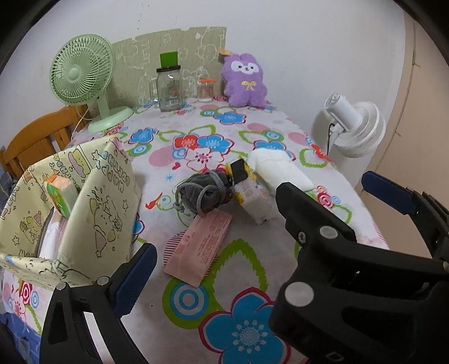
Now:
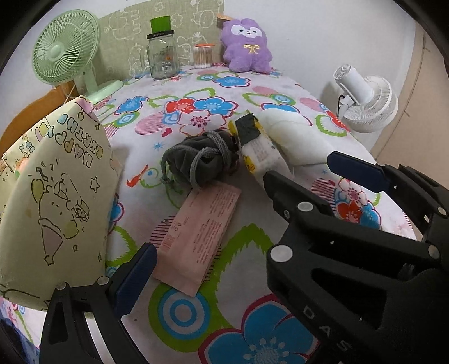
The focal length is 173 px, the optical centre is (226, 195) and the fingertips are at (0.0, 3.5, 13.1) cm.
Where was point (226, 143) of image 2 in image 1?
[223, 181]
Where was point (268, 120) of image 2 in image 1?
[256, 159]
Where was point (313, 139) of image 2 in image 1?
[292, 174]
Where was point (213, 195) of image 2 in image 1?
[212, 218]
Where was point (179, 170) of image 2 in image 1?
[189, 199]
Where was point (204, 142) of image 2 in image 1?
[207, 180]
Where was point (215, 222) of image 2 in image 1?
[214, 237]
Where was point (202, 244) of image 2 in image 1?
[204, 251]
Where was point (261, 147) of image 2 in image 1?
[248, 187]
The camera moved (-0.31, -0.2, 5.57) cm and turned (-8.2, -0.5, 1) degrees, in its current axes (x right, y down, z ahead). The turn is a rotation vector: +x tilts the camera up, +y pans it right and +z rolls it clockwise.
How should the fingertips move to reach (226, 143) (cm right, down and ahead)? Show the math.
In image 1: (223, 181)
Lens distortion: small
With the camera's turn undone = (223, 181) rotated by (8.2, 0.5, -1) degrees = (224, 156)
Shift in y = 156 - 143 = 13 px
Pixels from centre = 156 - 195 = -39 px
Depth = (focal length · move down - pixels from centre · move ahead) / shift = (173 · (-0.2) - (-39) · 5.57) / 13 = (-34.6 - (-217.23)) / 13 = 182.63 / 13 = 14.0 cm
Right of the camera ≈ 0.0 cm
Down from the camera ≈ -4.4 cm
From the fingertips = (right, down, depth) - fingertips = (0.0, -4.4, 14.0) - (0.0, 3.5, 13.1) = (0.0, -7.9, 0.9) cm
Between the fingers? no
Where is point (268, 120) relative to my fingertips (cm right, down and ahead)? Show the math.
In image 1: (256, 159)
Lens distortion: too large to triangulate
Depth by eye ≈ 17.5 cm
Right of the camera ≈ 4.6 cm
Down from the camera ≈ -8.4 cm
From the fingertips = (right, down, depth) - fingertips = (4.6, -8.4, 17.5) - (0.0, 3.5, 13.1) = (4.6, -11.9, 4.4) cm
Between the fingers? no
